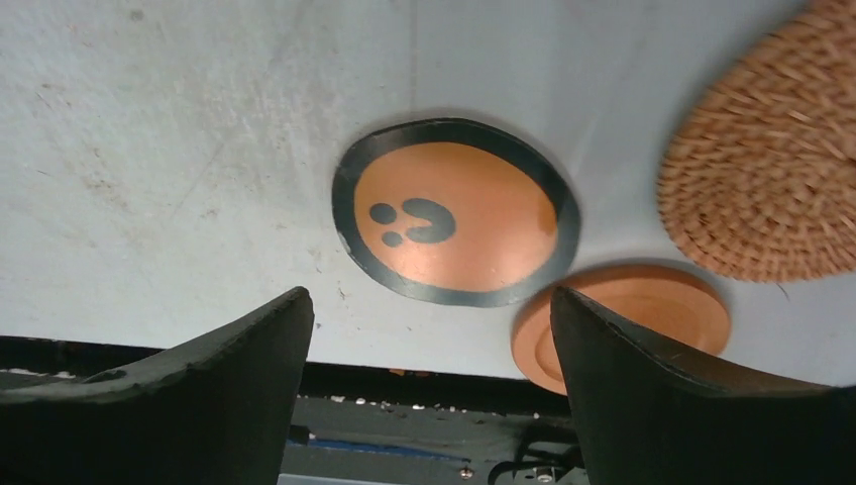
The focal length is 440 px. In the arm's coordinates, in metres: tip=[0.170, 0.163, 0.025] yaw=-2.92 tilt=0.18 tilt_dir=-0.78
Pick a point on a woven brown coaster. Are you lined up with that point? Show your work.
Woven brown coaster: at (756, 191)
Spot straight below the gripper: (435, 250)
Gap right in the picture ~ 0.101 m
Gap up in the picture ~ 0.034 m
Picture right, in the arm's axes = (cos(yaw), sin(yaw)) = (cos(-2.92), sin(-2.92)) = (-0.976, -0.220)
Picture up, in the arm's axes = (-sin(yaw), cos(yaw)) = (0.220, -0.976)
Move = gap right * picture right + gap up * picture up = 0.101 * (-0.976, -0.220) + 0.034 * (0.220, -0.976) = (-0.091, -0.055) m
Goal = tip + move = (0.170, 0.163) + (-0.091, -0.055) = (0.079, 0.108) m
Distance to move = sqrt((-0.091)**2 + (-0.055)**2) = 0.106 m
Lined up (within 0.02 m)? 0.106 >= 0.02, so no
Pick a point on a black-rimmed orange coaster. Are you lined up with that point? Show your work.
Black-rimmed orange coaster: at (455, 212)
Spot straight below the gripper: (435, 250)
Gap right in the picture ~ 0.007 m
Gap up in the picture ~ 0.019 m
Picture right, in the arm's axes = (cos(yaw), sin(yaw)) = (cos(-2.92), sin(-2.92)) = (-0.976, -0.220)
Picture up, in the arm's axes = (-sin(yaw), cos(yaw)) = (0.220, -0.976)
Move = gap right * picture right + gap up * picture up = 0.007 * (-0.976, -0.220) + 0.019 * (0.220, -0.976) = (-0.003, -0.020) m
Goal = tip + move = (0.170, 0.163) + (-0.003, -0.020) = (0.167, 0.143) m
Distance to move = sqrt((-0.003)**2 + (-0.020)**2) = 0.02022 m
Lined up (within 0.02 m)? 0.02022 >= 0.02, so no
